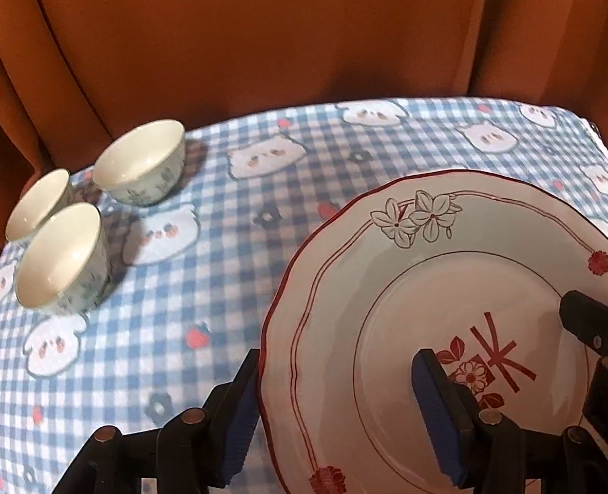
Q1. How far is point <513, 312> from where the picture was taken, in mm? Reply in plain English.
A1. Point <513, 312> has a depth from the camera of 118mm.

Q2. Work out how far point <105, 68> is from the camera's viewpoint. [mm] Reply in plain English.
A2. From where the picture was taken, point <105, 68> is about 327mm away.

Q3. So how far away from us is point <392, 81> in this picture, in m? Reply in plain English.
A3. The depth of point <392, 81> is 0.442m.

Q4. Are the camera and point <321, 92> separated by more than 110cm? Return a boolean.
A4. False

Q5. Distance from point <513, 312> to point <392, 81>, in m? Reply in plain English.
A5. Point <392, 81> and point <513, 312> sit about 0.441m from each other.

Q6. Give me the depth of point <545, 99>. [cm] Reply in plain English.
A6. The range from the camera to point <545, 99> is 46.9cm.

